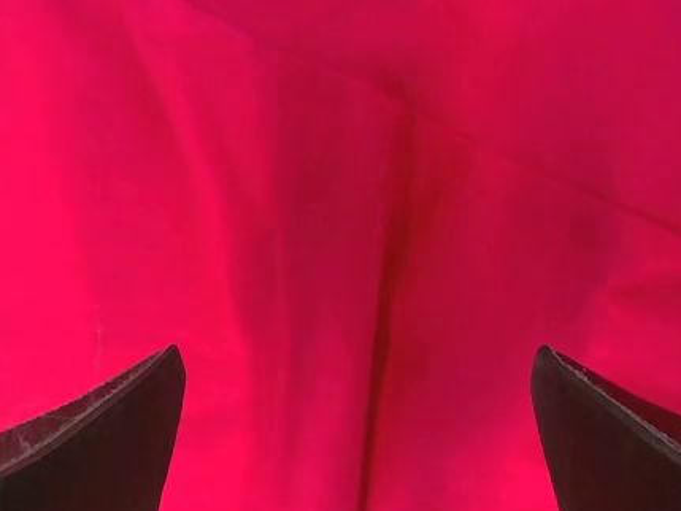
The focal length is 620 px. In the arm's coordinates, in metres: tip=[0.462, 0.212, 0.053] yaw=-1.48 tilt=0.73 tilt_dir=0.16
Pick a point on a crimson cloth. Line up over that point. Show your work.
Crimson cloth: at (357, 151)
Spot straight below the gripper: (363, 336)
Error right in the image ≈ -0.001 m
Error up in the image ≈ 0.053 m
Image right, in the arm's axes = (cos(yaw), sin(yaw)) = (cos(-1.48), sin(-1.48)) = (0.091, -0.996)
Image up, in the arm's axes = (-sin(yaw), cos(yaw)) = (0.996, 0.091)
Move = error right × image right + error up × image up = -0.001 × (0.091, -0.996) + 0.053 × (0.996, 0.091) = (0.053, 0.006) m
Target = tip + move = (0.462, 0.212) + (0.053, 0.006) = (0.515, 0.218) m
Distance to move = √(0.053² + 0.006²) = 0.053 m
Lined up before moving (within 0.02 m)? 0.053 ≥ 0.02, so no
